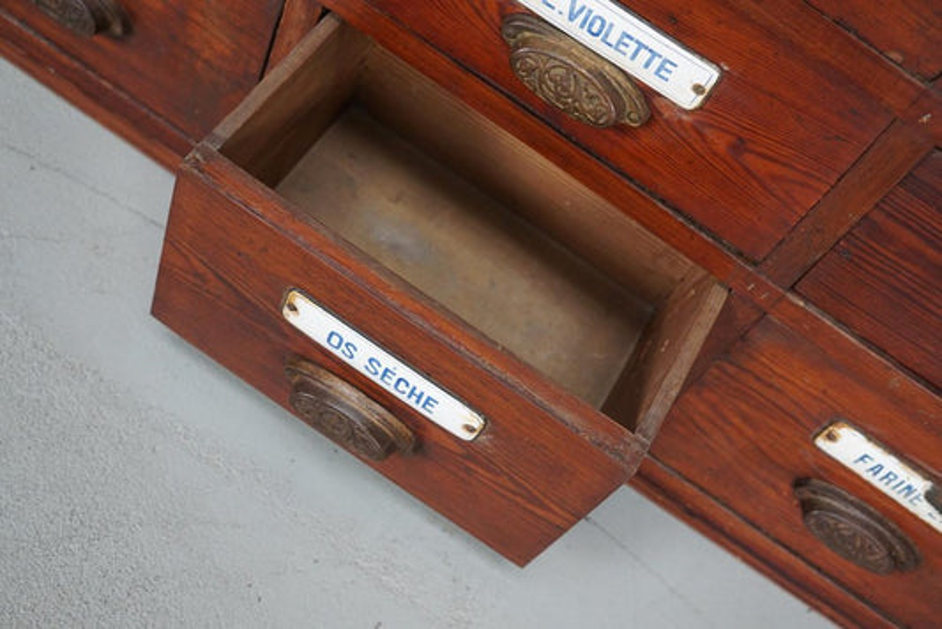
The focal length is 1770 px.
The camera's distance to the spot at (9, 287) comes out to 0.86 m.
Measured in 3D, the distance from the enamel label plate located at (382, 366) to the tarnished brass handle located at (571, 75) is 0.15 m.
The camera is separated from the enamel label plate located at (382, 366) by 0.76 m.
